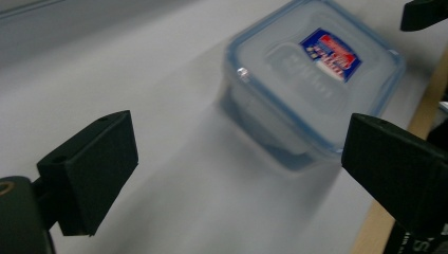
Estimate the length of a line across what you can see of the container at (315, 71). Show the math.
Physical size ≈ 12.3 cm
Edges: (253, 137), (356, 19)
Size in pixels = sqrt((356 - 253)^2 + (137 - 19)^2) = 157 px
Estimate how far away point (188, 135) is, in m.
0.152
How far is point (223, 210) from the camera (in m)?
0.135
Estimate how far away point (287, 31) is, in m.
0.148
